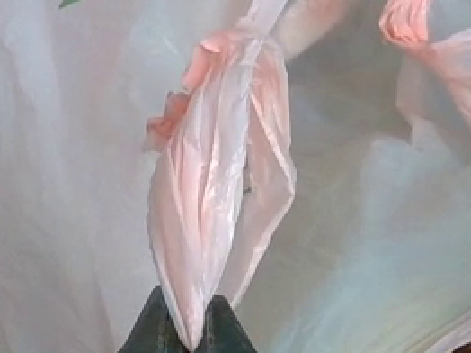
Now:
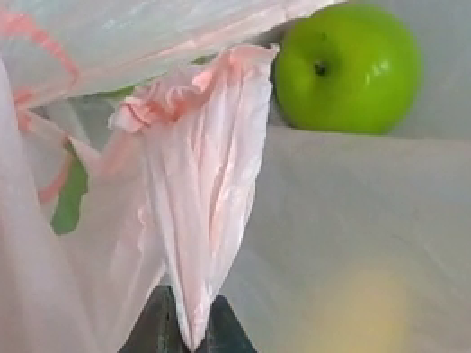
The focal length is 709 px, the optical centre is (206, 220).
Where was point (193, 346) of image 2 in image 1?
on the gripper
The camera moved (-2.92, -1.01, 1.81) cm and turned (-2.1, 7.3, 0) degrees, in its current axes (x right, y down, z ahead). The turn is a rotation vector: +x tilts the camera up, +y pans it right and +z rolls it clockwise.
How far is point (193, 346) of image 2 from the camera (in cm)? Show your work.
In image 1: it moves with the camera, so can't triangulate
Depth ≈ 11.4 cm
